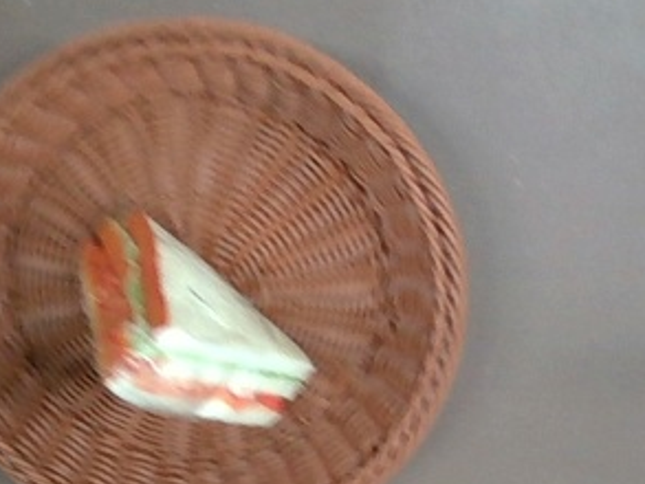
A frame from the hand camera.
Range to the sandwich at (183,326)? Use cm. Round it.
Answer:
39
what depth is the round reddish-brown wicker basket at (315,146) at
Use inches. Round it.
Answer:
19
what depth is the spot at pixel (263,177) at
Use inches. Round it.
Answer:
19
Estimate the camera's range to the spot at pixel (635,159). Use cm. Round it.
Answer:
51
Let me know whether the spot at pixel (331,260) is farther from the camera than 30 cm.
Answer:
yes
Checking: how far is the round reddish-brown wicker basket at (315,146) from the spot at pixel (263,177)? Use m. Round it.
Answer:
0.03
